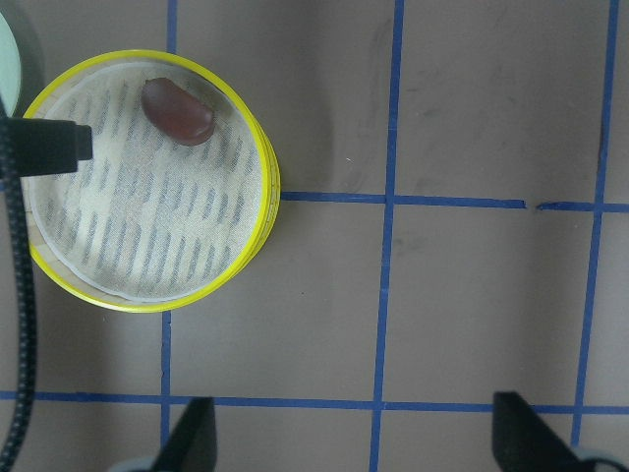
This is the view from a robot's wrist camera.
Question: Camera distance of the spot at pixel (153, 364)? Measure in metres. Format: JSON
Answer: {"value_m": 0.519}

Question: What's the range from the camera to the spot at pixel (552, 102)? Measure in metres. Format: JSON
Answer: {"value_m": 0.499}

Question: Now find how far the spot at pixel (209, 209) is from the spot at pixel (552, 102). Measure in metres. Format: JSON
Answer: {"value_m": 0.386}

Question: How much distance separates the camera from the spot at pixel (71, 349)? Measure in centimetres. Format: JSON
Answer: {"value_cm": 51.5}

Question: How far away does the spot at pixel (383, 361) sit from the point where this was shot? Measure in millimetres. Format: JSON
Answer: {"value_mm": 523}

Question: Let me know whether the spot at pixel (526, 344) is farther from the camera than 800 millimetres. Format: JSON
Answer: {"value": false}

